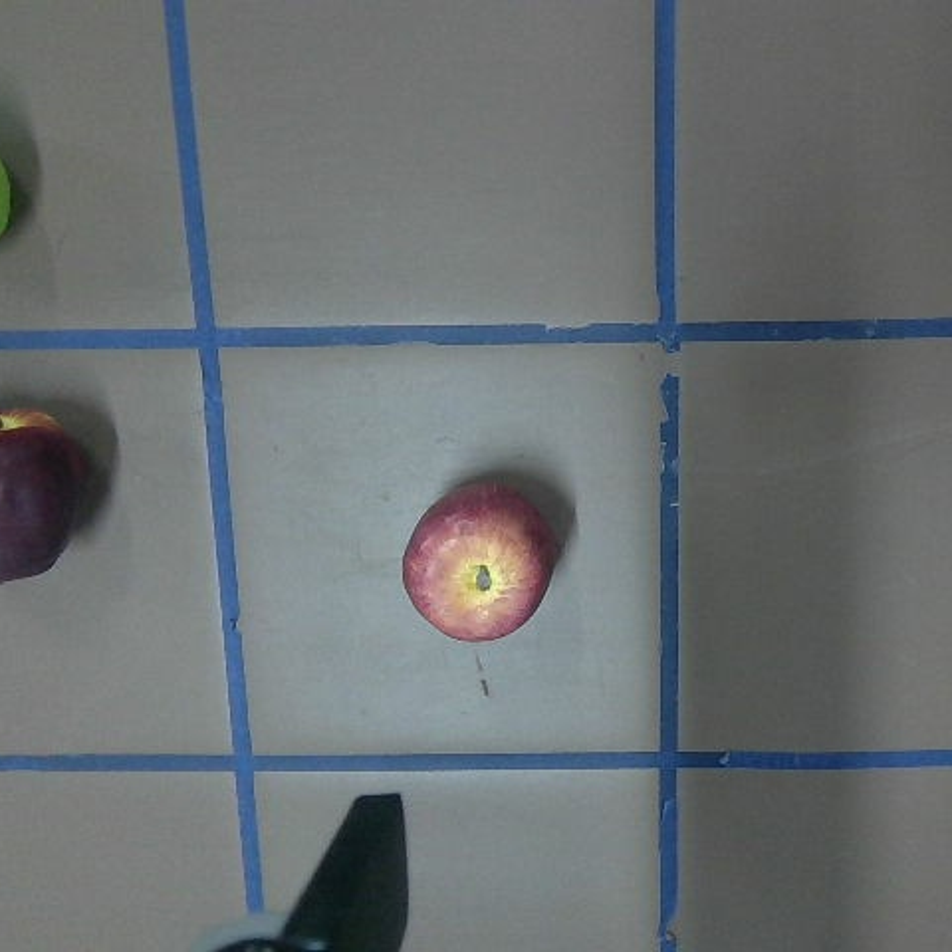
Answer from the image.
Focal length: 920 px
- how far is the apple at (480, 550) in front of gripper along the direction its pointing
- Roughly 27.2 cm.
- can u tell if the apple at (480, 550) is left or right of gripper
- Left.
